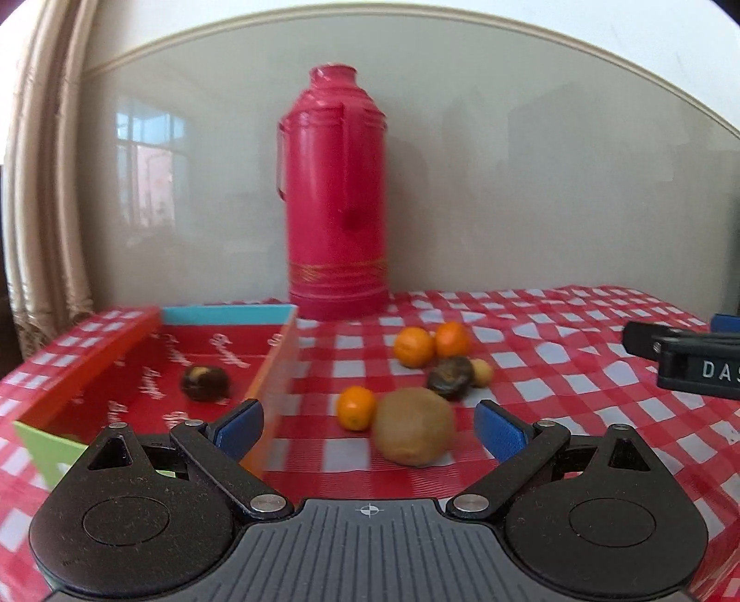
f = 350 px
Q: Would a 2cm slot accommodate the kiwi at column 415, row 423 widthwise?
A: No
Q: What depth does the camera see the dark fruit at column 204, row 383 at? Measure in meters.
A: 0.235m
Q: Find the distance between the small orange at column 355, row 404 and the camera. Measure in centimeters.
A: 21.9cm
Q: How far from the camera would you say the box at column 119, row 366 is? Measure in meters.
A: 0.239m
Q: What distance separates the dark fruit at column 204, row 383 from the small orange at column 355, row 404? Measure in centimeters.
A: 11.6cm
